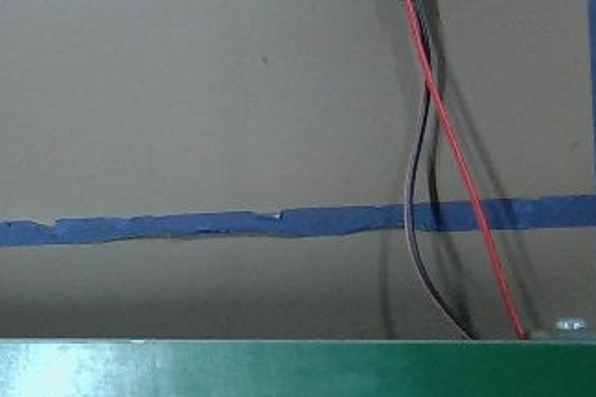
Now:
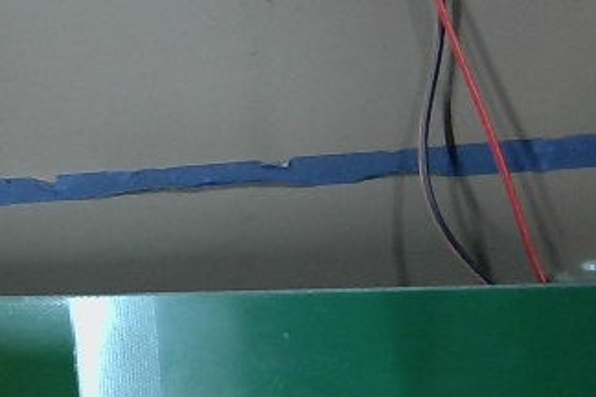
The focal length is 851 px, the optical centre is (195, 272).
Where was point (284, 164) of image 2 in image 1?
[276, 215]
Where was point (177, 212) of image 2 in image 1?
[172, 258]
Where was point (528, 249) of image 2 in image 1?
[508, 303]
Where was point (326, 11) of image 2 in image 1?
[319, 72]
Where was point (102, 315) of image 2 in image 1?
[101, 359]
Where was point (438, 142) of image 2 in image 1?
[423, 199]
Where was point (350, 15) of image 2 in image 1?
[341, 76]
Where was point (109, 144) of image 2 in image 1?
[108, 191]
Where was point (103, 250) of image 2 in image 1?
[100, 293]
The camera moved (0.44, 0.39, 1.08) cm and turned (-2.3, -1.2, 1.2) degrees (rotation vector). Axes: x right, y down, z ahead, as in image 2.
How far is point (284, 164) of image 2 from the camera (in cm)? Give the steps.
Same point in image 1: (276, 215)
Lens distortion: small
With the camera's turn undone = (276, 215) rotated by (2.3, 1.2, -1.2) degrees = (293, 179)
Disparity in y = 179 - 164 = 15 px
Pixels from centre = 179 - 272 = -93 px
Depth = (focal length * move down - pixels from centre * move ahead) / disparity = (851 * 0.39 - (-93) * 1.08) / 15 = (331.89 - (-100.44)) / 15 = 432.33 / 15 = 28.8 cm
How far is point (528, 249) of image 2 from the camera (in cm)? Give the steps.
Same point in image 1: (508, 303)
Lens distortion: small
With the camera's turn undone = (508, 303) rotated by (2.3, 1.2, -1.2) degrees = (528, 262)
Disparity in y = 262 - 249 = 13 px
Pixels from centre = 262 - 272 = -10 px
Depth = (focal length * move down - pixels from centre * move ahead) / disparity = (851 * 0.39 - (-10) * 1.08) / 13 = (331.89 - (-10.8)) / 13 = 342.69 / 13 = 26.4 cm
